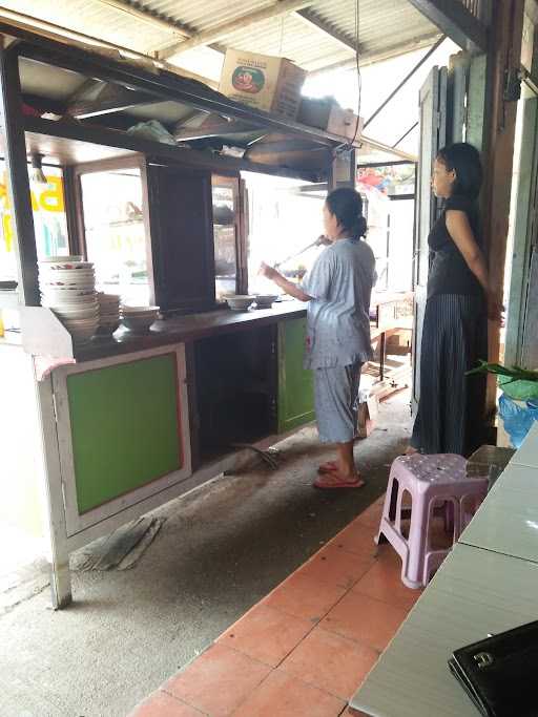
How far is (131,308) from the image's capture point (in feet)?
8.20

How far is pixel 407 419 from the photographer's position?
4656 millimetres

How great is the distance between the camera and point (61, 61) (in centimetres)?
201

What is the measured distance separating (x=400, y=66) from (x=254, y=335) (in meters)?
3.19

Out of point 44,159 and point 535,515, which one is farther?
point 44,159

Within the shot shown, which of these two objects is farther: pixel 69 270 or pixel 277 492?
pixel 277 492

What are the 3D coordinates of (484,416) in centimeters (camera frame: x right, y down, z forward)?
(142, 38, 349)

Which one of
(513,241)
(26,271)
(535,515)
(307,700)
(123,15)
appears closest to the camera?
(535,515)

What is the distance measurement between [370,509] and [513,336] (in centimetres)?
258

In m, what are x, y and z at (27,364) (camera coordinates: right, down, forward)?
(-0.96, 0.02, 2.11)

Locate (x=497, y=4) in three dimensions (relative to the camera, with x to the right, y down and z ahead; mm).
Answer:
(1356, -2101, 3154)

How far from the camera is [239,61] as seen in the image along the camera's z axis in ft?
10.1

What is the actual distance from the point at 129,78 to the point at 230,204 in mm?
1337

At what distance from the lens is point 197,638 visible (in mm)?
2047

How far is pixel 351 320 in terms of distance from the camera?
2967mm

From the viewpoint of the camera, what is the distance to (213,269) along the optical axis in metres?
3.42

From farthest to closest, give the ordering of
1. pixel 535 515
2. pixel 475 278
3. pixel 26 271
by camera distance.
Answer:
1. pixel 475 278
2. pixel 26 271
3. pixel 535 515

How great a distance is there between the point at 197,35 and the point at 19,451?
126 inches

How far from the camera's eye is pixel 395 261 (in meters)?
7.63

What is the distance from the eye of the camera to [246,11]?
141 inches

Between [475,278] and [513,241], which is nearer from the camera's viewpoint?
[475,278]

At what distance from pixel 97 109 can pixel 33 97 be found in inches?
12.6

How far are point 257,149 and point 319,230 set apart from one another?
2.15 metres
